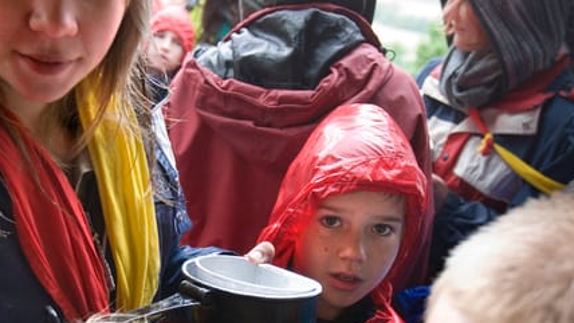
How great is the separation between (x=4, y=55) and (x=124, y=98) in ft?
0.93

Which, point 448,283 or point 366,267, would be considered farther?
point 366,267

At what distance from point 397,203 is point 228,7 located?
1.96m

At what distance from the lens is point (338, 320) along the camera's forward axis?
149 cm

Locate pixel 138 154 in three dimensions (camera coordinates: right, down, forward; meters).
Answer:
(-0.26, -0.01, 1.19)

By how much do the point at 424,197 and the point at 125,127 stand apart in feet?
2.29

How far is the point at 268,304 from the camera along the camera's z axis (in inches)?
40.2

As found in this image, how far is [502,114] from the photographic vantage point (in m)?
1.99

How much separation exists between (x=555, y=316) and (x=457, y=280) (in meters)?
0.13

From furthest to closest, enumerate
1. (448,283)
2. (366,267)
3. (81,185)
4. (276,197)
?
(276,197), (366,267), (81,185), (448,283)

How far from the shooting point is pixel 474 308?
0.70 metres

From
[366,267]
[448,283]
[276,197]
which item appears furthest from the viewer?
[276,197]

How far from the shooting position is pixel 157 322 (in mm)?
1108

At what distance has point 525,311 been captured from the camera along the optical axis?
0.66m

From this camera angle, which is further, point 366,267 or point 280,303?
point 366,267

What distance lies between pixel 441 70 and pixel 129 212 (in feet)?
4.58

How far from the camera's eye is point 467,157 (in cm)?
201

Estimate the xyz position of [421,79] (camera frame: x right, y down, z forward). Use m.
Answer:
(0.50, -0.30, 2.46)

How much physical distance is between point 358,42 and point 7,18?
1.04 m

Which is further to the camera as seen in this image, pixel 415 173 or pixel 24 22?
pixel 415 173

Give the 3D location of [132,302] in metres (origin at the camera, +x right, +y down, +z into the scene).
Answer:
(-0.25, 0.23, 1.10)

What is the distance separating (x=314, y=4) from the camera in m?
1.85

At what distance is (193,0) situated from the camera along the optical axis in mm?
4029
